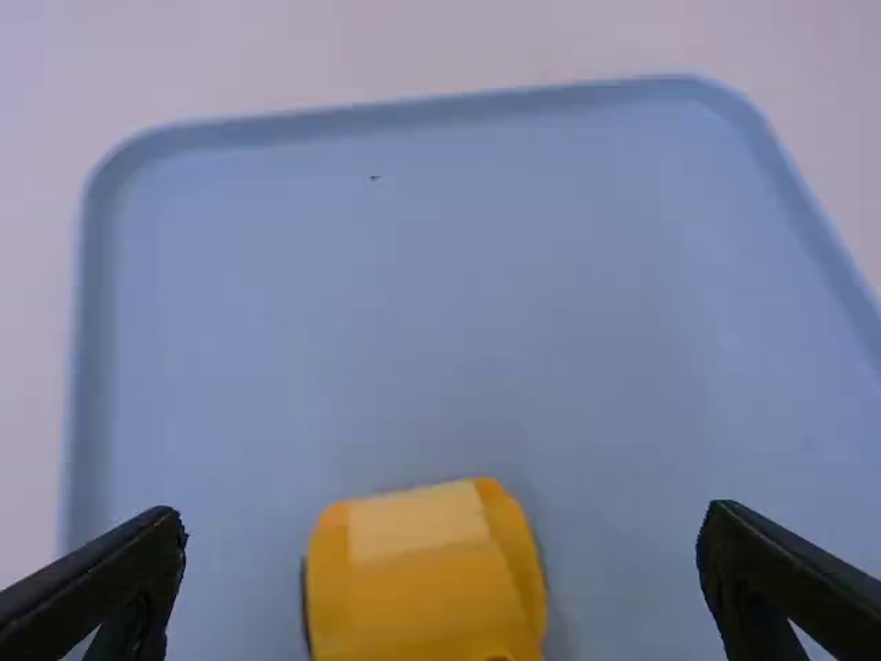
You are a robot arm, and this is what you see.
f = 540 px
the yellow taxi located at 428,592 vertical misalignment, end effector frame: 0.04 meters down.
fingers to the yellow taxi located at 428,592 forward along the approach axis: 0.02 meters.
